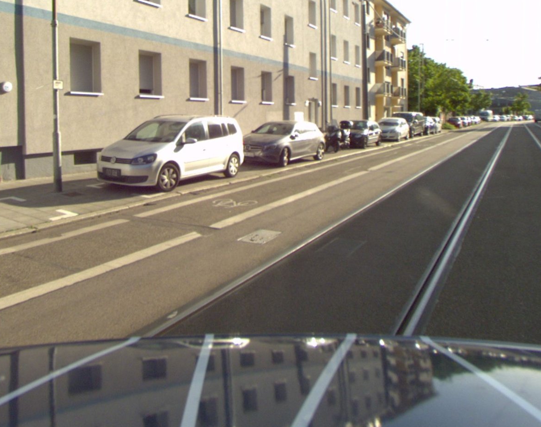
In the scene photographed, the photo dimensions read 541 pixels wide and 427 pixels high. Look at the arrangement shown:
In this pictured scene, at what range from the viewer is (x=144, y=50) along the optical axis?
1210cm

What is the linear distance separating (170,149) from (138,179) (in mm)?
1035

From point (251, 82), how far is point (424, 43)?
3983cm

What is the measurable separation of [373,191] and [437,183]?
212 centimetres

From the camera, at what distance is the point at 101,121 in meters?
11.1

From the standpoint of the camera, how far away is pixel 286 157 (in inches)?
543

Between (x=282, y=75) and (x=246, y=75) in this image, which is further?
(x=282, y=75)

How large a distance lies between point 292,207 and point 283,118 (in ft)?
44.7

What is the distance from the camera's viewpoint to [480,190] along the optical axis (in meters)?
10.4

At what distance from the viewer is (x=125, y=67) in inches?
453

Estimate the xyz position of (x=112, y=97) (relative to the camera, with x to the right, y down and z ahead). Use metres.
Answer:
(-4.60, -3.28, 11.29)

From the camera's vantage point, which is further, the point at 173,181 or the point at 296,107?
the point at 296,107

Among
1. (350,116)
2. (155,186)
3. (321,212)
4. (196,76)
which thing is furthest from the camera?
(350,116)

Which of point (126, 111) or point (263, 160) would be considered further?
point (263, 160)

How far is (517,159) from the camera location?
55.7ft

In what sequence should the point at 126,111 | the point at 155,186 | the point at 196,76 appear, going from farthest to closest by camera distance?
the point at 196,76 → the point at 126,111 → the point at 155,186

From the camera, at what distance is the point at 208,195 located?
31.5 ft

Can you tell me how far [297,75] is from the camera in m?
22.1

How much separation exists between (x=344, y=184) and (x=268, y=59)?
1051cm

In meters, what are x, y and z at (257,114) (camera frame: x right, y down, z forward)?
(-0.62, -4.50, 18.80)

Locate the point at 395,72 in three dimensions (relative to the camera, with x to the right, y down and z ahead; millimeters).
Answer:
(12226, -14035, 41873)

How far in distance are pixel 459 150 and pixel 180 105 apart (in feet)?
46.2

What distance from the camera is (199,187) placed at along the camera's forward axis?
10.4 m
